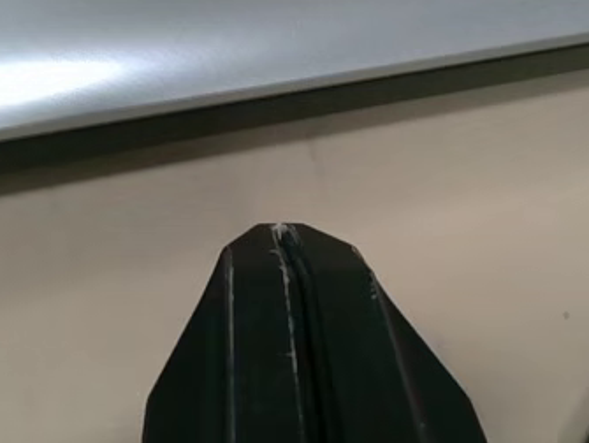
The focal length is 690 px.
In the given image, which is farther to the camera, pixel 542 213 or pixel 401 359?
pixel 542 213

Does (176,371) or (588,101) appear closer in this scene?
(176,371)

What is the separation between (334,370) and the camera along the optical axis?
68 millimetres

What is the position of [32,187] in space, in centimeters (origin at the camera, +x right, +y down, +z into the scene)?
(-3.7, -0.5, 9.4)

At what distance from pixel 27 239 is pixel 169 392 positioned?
1.51 inches

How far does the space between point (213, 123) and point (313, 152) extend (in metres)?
0.019

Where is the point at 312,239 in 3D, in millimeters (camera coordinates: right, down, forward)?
(2, 2, 85)

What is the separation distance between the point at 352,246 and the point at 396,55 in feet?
0.149

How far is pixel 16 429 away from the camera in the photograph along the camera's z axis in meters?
0.093

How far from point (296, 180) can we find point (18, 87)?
47 mm

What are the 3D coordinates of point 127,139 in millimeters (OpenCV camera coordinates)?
(-27, -13, 110)

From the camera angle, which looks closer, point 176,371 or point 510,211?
point 176,371

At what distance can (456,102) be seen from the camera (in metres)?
0.129

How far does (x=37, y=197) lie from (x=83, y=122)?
0.012m

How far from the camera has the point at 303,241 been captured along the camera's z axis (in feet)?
0.272

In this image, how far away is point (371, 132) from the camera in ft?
0.401

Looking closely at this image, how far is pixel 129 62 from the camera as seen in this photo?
0.354ft

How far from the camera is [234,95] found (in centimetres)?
12.6

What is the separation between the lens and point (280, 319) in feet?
0.244

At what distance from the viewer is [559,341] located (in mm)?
122

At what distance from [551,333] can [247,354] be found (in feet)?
0.234
